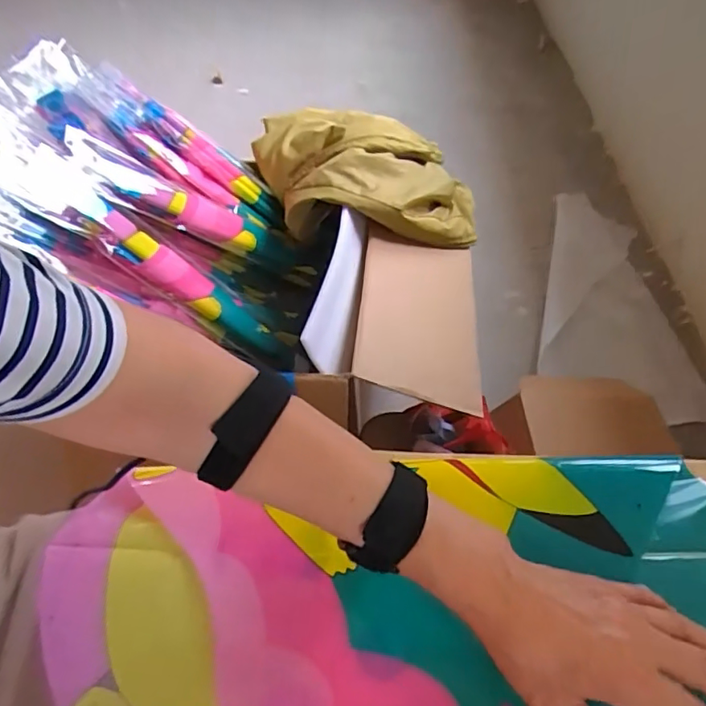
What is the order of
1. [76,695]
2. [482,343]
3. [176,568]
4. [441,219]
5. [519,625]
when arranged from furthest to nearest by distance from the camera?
[482,343], [441,219], [176,568], [76,695], [519,625]

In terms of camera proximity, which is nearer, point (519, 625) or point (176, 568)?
point (519, 625)

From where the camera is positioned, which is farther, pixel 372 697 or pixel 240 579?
pixel 240 579

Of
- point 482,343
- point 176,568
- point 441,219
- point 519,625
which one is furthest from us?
point 482,343

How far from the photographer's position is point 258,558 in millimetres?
408

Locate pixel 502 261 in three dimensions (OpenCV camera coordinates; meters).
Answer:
(0.371, -0.226, 1.370)

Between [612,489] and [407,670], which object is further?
[612,489]

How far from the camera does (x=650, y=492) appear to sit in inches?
16.45

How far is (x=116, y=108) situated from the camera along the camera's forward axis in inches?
33.89

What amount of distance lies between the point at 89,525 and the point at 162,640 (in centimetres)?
10.2

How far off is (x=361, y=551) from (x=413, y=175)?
0.754 metres

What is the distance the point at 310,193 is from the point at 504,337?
63.2 cm

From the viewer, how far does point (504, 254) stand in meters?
1.375

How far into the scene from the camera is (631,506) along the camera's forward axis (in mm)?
417

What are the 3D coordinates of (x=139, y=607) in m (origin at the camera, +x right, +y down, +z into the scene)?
(-0.147, 0.175, 0.389)

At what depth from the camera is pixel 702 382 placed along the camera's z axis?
1134mm

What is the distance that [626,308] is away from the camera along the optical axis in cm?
128.7

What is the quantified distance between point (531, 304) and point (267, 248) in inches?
25.51

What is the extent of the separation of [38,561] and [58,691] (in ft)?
0.281

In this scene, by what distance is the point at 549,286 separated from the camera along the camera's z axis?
130.0cm

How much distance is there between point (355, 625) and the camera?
15.09 inches

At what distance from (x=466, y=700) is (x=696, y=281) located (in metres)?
1.266

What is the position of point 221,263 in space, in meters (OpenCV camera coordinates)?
(-0.225, -0.154, 0.960)
